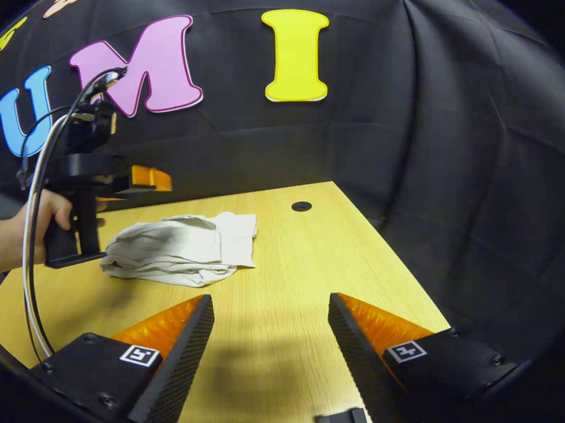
Operator: Work out how far the pale wooden desk at (309, 259) is from the camera's viewpoint. (in centimeters) Number only.
Robot: 44.6
Operator: I want to know how far pixel (300, 127) is from the camera. (in centimeters) Number only.
Robot: 59.1
Operator: I'm trying to figure out if pixel (259, 256) or pixel (172, 155) is closer to the camera. Which?
Robot: pixel (259, 256)
Operator: Pixel (427, 272) and pixel (267, 235): which one is nearer to the camera?
Robot: pixel (267, 235)
Operator: what depth is pixel (168, 80) at
(in centimeters) Number only.
Robot: 42.6
